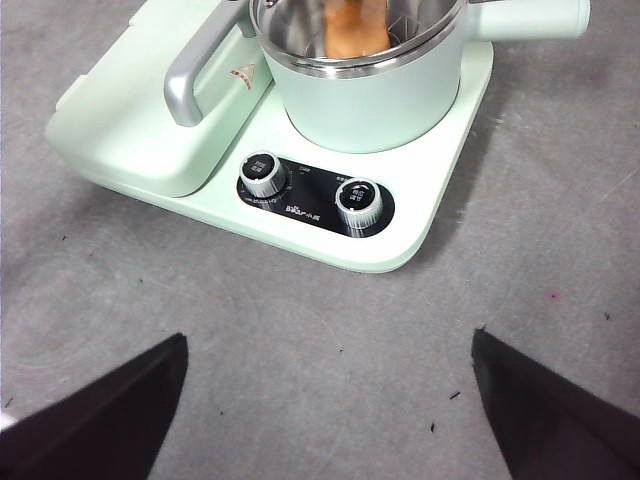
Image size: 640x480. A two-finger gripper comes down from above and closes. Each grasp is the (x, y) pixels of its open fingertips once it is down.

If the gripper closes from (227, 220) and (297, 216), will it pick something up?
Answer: No

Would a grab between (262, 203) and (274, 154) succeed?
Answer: No

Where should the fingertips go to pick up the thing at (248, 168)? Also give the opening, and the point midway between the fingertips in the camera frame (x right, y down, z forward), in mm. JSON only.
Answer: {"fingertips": [[231, 180], [300, 180]], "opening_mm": 60, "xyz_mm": [-52, -48, 373]}

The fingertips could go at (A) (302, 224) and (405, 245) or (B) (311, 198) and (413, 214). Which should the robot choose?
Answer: B

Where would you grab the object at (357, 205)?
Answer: [[325, 214], [394, 198]]

